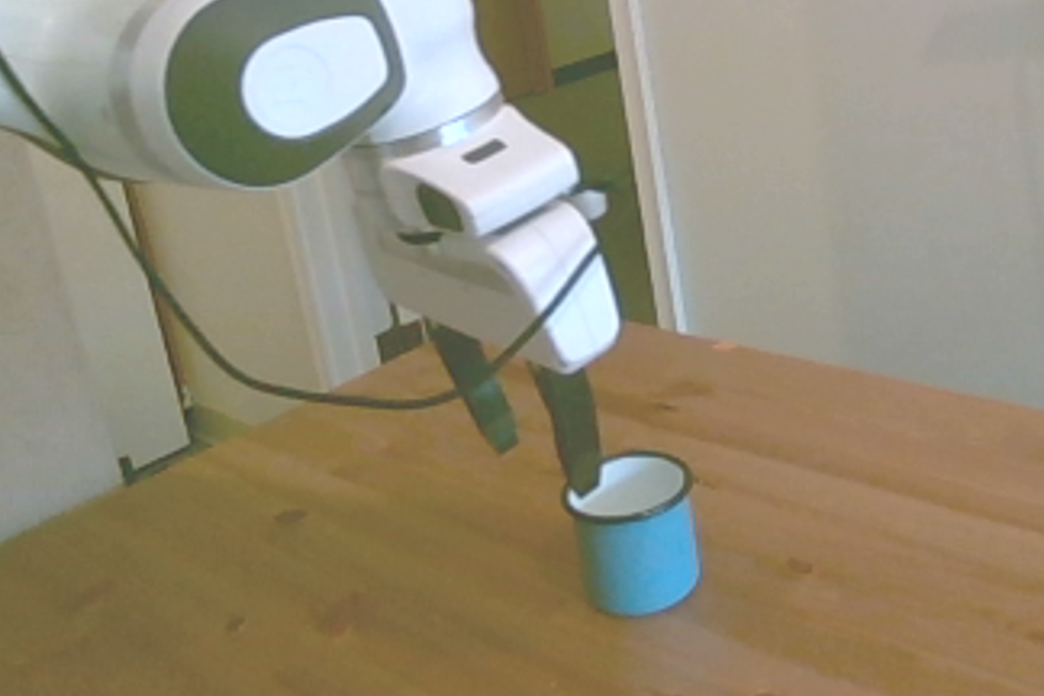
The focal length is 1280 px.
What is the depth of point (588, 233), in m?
0.62
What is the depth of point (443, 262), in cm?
67.8
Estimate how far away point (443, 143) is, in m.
0.62
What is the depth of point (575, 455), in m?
0.69
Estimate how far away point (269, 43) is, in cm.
53.4
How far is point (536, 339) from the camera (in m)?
0.63
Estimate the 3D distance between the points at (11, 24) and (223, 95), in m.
0.13
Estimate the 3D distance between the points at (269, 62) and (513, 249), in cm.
13.9
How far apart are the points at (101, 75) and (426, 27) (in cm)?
14.3
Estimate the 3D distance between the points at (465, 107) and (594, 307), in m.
0.12
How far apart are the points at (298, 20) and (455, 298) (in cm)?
19.5
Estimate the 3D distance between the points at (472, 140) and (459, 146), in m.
0.008
